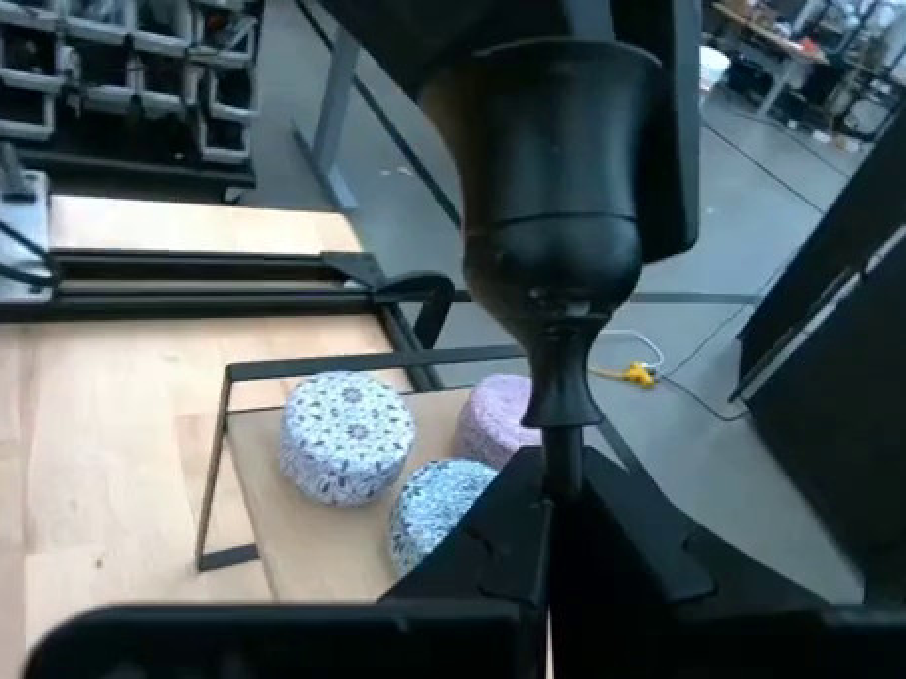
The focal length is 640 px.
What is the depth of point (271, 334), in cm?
59.3
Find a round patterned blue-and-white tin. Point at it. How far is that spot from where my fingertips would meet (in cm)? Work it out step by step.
Where the fingertips would meet: pixel (552, 469), depth ≈ 10.9 cm
Round patterned blue-and-white tin: pixel (348, 417), depth ≈ 29.8 cm
Forward = object depth - fingertip depth = 29.8 - 10.9 = 18.9 cm
Right of the fingertips ≈ -7.6 cm
Down from the fingertips ≈ 0.8 cm
Total distance = sqrt(forward^2 + right^2 + down^2) = sqrt(18.9^2 + (-7.6)^2 + 0.8^2) = 20.4 cm
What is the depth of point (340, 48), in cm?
234.7
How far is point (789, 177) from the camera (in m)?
5.002
